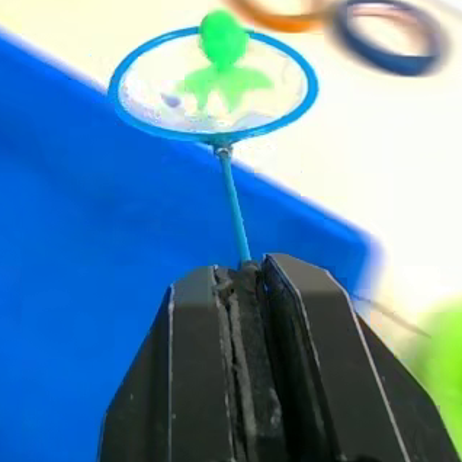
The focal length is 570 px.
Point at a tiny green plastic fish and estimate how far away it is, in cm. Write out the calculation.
Position in the image: (223, 38)
Edges: (179, 88), (245, 46)
Size in the image = √((245 − 179)² + (88 − 46)²) = 78 px
True size ≈ 2.5 cm
Distance from the camera = focal length × true size / size in the image = 570 × 2.5 / 78 = 18.3 cm
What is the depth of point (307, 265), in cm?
8.3
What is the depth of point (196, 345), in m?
0.066
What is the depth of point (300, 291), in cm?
7.3
